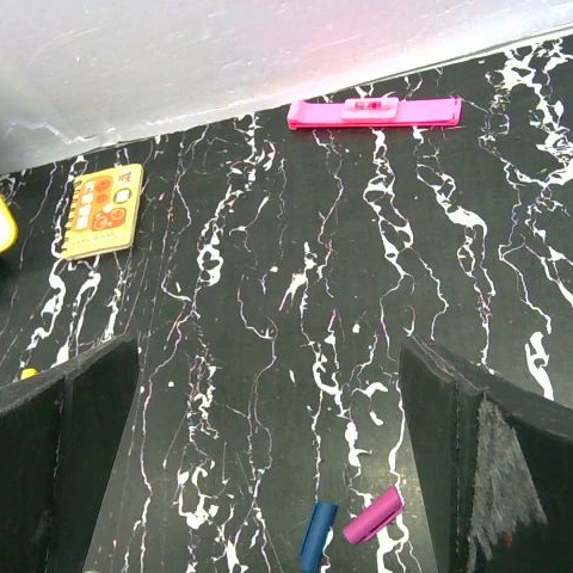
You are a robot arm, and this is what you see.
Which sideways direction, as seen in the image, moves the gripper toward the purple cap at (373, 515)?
Right
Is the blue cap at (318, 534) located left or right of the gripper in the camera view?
Right
